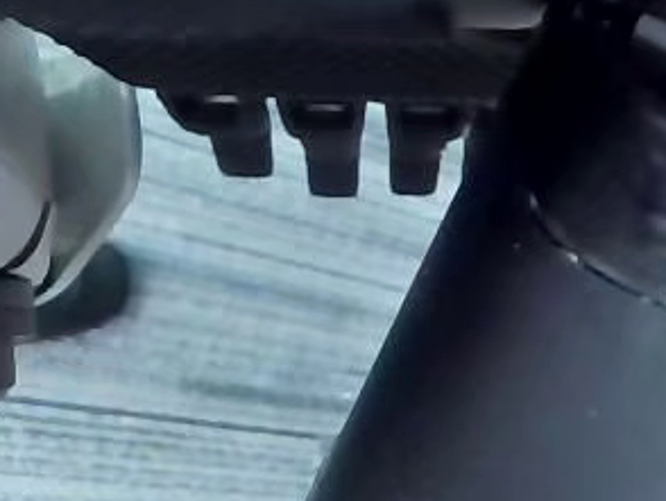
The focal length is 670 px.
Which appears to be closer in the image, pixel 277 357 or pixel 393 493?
pixel 393 493

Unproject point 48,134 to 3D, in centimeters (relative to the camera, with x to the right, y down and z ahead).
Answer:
(-5.1, -2.1, 13.5)

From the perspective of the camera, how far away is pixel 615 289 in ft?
0.156

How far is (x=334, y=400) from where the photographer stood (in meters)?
0.490

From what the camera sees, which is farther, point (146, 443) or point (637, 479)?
point (146, 443)

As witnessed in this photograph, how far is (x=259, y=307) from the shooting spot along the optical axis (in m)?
0.486

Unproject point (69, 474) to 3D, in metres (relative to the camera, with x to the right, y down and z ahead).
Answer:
(-0.156, 0.135, 0.427)

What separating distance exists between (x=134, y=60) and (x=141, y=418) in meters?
0.407

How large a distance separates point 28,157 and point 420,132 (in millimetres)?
73

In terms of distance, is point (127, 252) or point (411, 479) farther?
point (127, 252)

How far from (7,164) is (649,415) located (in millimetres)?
88

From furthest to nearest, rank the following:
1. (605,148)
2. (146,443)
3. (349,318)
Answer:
(349,318)
(146,443)
(605,148)

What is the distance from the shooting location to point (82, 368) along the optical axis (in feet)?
1.451

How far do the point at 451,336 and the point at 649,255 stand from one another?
0.016 meters

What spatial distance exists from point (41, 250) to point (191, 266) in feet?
1.169

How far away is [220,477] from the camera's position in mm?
454

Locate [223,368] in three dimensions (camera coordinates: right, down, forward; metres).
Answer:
(-0.073, 0.080, 0.470)

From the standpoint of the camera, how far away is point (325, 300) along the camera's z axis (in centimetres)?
50.3

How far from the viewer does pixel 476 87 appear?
7.5cm

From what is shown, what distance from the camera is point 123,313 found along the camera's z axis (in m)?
0.456

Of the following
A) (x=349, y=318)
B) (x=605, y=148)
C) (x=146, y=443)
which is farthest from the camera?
(x=349, y=318)

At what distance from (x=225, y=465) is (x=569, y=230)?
1.452 feet

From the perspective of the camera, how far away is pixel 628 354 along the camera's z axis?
48 millimetres
